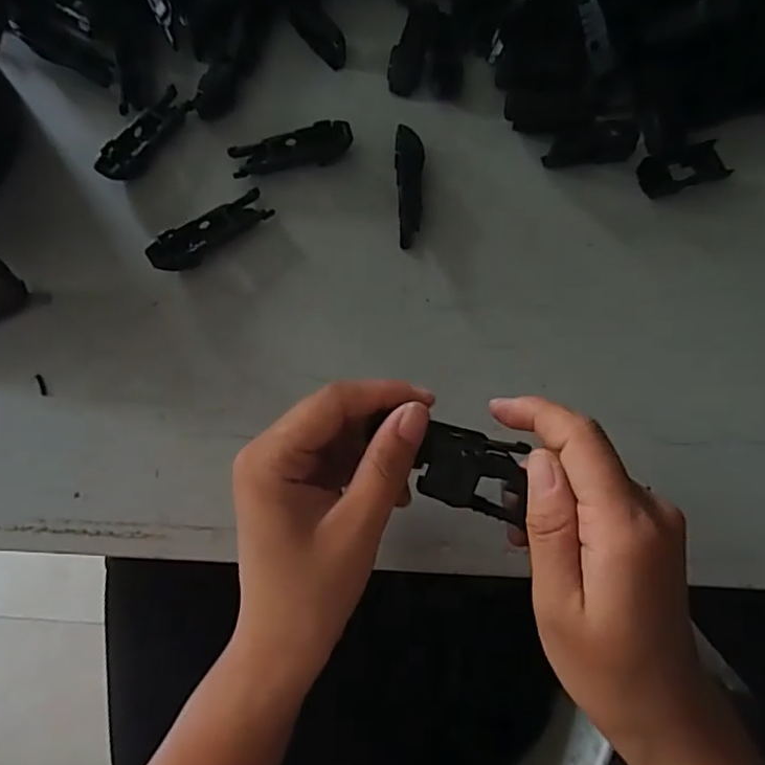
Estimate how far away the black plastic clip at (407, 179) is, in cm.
35.0
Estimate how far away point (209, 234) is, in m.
0.33
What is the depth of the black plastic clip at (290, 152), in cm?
35.7
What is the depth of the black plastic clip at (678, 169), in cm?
36.4
